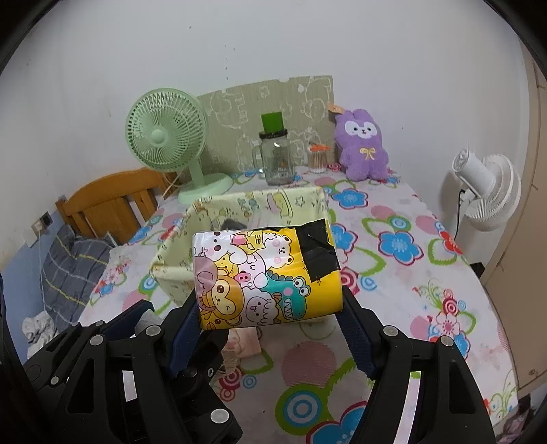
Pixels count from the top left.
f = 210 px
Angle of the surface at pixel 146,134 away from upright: 5 deg
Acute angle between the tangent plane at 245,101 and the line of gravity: 1 deg
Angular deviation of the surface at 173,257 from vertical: 11 deg
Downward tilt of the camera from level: 34 deg
